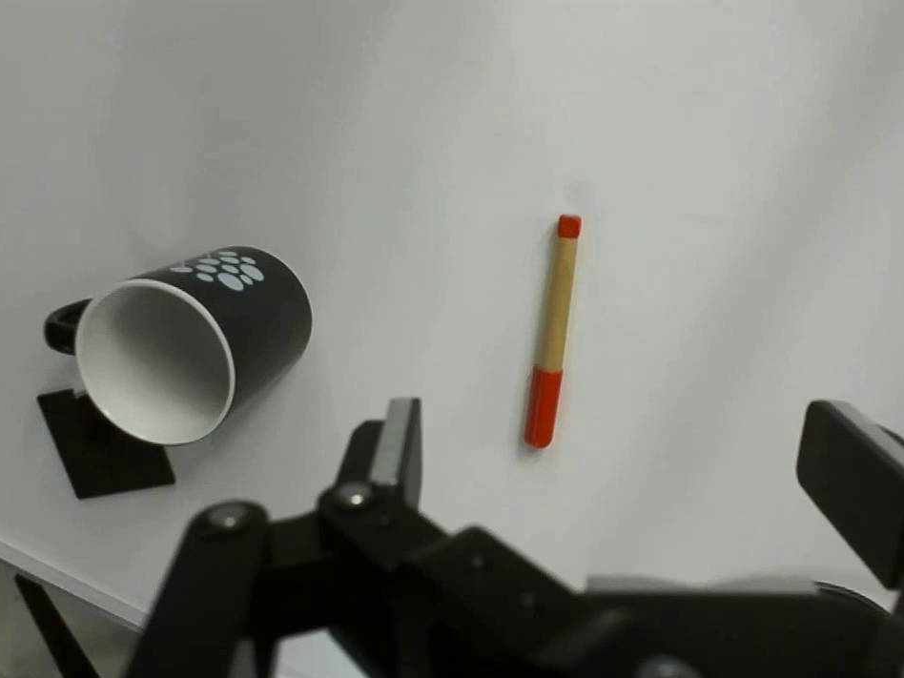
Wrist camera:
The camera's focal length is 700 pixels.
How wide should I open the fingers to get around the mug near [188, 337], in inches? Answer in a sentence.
In reality, the mug near [188, 337] is 3.1 inches wide.
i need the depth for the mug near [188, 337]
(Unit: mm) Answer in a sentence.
The mug near [188, 337] has a depth from the camera of 346 millimeters.
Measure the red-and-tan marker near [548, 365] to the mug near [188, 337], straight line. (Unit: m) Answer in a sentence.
Measured in 3D, the distance from the red-and-tan marker near [548, 365] to the mug near [188, 337] is 0.192 meters.
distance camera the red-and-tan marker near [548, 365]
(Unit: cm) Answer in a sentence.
The red-and-tan marker near [548, 365] has a depth from the camera of 40.0 centimeters.
